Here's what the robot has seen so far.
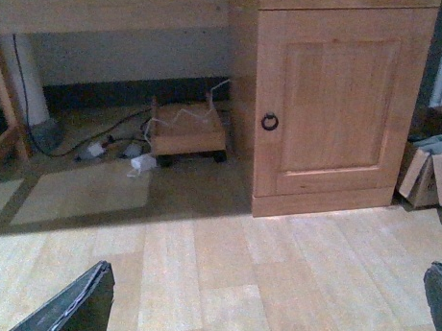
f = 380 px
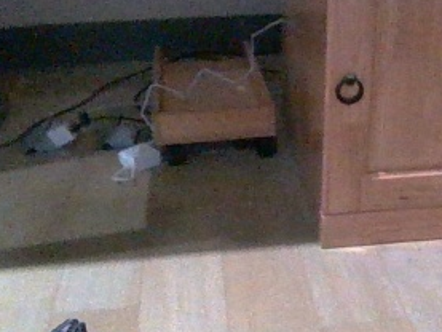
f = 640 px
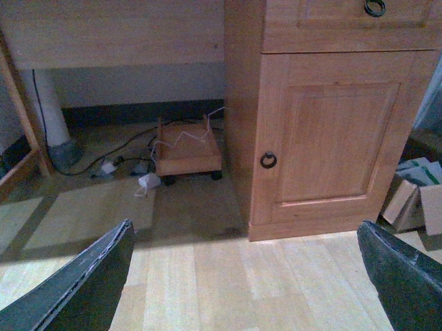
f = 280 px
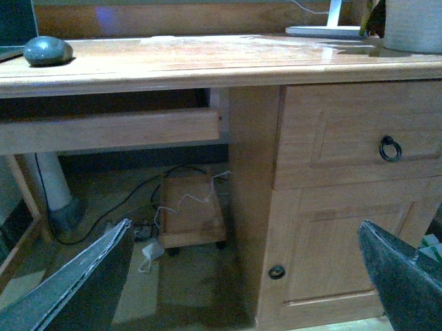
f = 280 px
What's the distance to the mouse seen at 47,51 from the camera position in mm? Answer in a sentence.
Relative to the camera, the mouse seen at 47,51 sits at a depth of 412 millimetres.

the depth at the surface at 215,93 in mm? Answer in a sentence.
The camera is separated from the surface at 215,93 by 415 millimetres.

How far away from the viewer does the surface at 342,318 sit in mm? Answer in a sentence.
By my estimate, the surface at 342,318 is 800 millimetres from the camera.

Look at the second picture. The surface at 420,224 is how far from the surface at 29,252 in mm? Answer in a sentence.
From the surface at 29,252 to the surface at 420,224 it is 652 millimetres.

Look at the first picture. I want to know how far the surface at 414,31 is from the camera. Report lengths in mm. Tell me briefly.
The depth of the surface at 414,31 is 859 millimetres.

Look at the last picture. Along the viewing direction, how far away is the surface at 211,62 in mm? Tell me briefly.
The surface at 211,62 sits 426 millimetres from the camera.

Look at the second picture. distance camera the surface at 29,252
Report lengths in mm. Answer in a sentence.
From the lens, the surface at 29,252 is about 1103 millimetres away.

